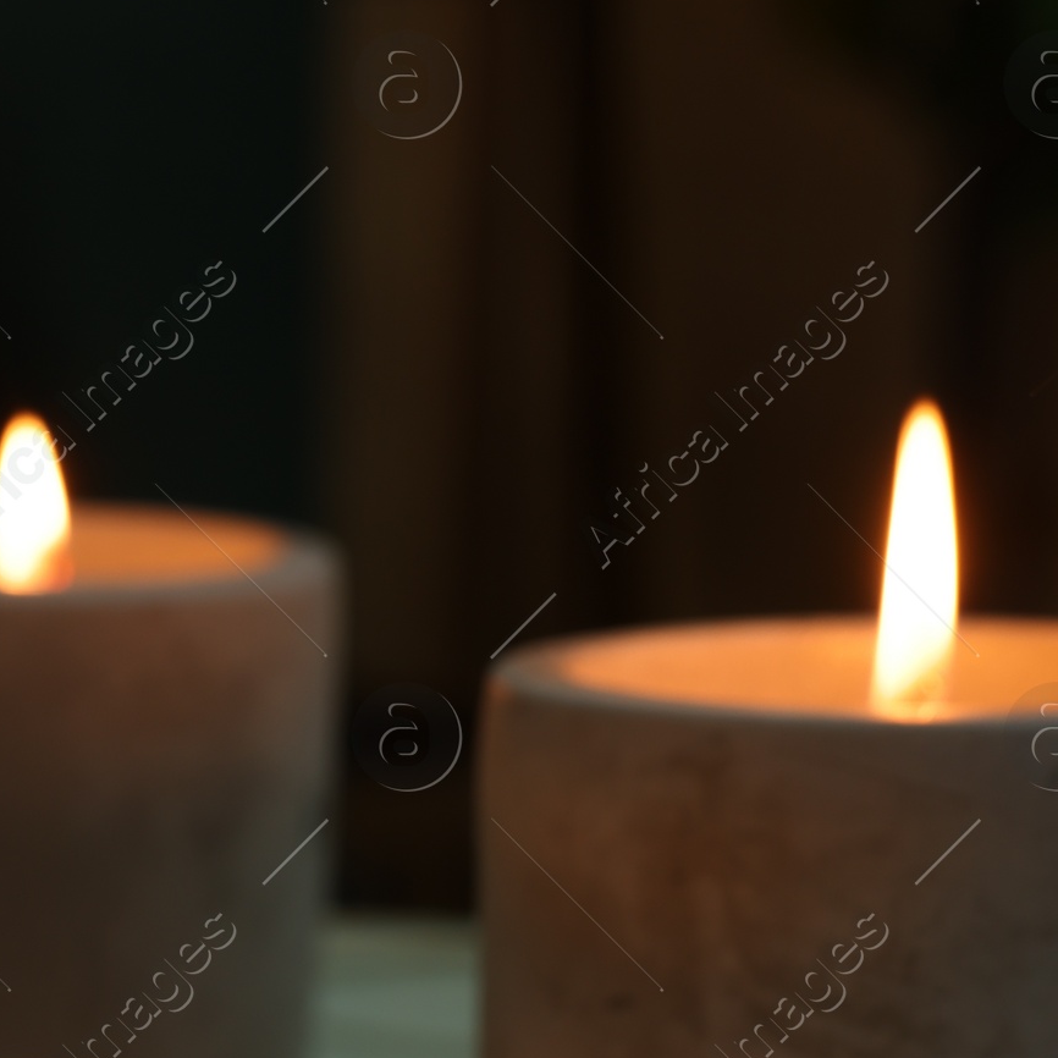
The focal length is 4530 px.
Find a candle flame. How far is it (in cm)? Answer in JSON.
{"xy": [919, 569], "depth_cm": 46.4}
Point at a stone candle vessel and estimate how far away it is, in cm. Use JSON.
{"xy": [25, 792], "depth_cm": 50.4}
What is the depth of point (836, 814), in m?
0.42
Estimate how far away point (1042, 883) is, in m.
0.42
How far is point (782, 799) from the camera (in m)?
0.42
